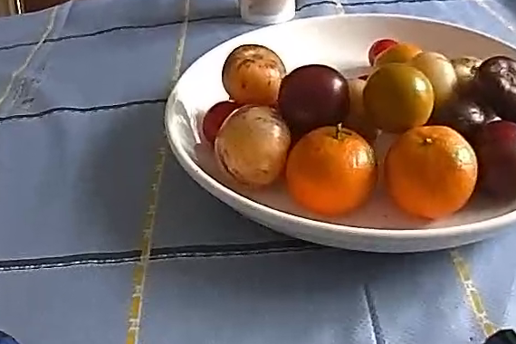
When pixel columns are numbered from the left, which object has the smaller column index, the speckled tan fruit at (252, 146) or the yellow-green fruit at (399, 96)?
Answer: the speckled tan fruit
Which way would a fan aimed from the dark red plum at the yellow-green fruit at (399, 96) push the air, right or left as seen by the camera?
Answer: left
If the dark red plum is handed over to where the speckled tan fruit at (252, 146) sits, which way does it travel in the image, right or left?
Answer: left
